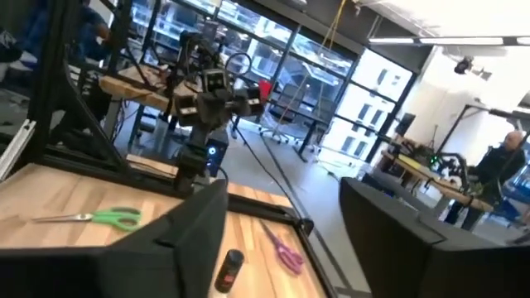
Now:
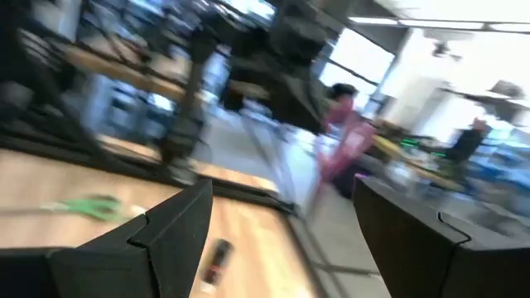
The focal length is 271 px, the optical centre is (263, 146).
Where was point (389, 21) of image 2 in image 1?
[408, 40]
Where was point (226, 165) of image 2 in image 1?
[244, 183]
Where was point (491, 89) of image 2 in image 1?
[522, 104]
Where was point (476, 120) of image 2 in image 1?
[508, 137]
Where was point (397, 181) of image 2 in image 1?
[420, 201]
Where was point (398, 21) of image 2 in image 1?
[418, 40]
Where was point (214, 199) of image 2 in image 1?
[230, 213]
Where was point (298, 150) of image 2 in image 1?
[319, 170]
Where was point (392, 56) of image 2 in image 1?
[411, 74]
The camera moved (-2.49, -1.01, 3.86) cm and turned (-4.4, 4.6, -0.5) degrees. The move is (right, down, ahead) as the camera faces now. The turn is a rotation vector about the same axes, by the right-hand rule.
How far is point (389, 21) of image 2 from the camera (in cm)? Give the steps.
Match in image 1: (408, 40)
Lens distortion: small
With the camera's turn undone = (408, 40) rotated by (4.4, -4.6, 0.5) degrees = (386, 21)
Parallax in x = 386 - 389 = -3 px, too small to triangulate
Depth ≈ 358.4 cm
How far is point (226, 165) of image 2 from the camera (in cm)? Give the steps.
Match in image 1: (244, 183)
Lens distortion: small
With the camera's turn undone = (244, 183) rotated by (4.4, -4.6, 0.5) degrees = (222, 162)
Parallax in x = 222 - 226 = -4 px, too small to triangulate
Depth ≈ 306.9 cm
